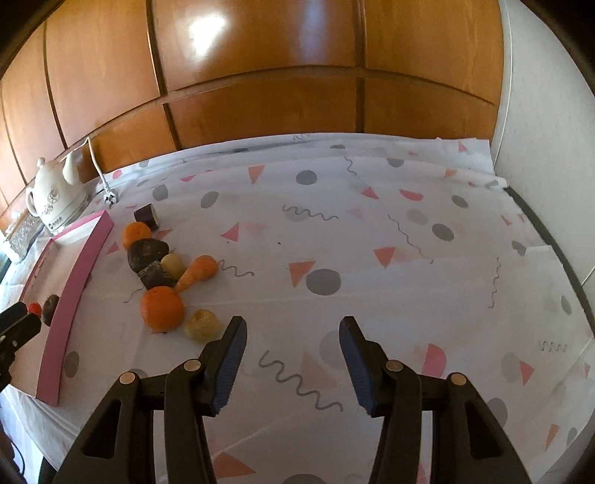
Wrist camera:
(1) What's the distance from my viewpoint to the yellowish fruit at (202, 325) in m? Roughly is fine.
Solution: 0.15m
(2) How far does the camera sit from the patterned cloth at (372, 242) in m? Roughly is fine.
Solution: 0.23m
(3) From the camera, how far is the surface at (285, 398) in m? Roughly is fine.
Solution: 0.13m
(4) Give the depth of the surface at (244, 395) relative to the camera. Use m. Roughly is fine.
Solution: 0.13m
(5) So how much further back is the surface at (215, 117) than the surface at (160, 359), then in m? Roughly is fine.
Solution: 0.23m
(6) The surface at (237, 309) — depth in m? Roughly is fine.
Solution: 0.18m
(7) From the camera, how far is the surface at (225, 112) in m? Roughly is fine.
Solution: 0.37m
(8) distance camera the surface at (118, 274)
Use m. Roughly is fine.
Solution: 0.22m
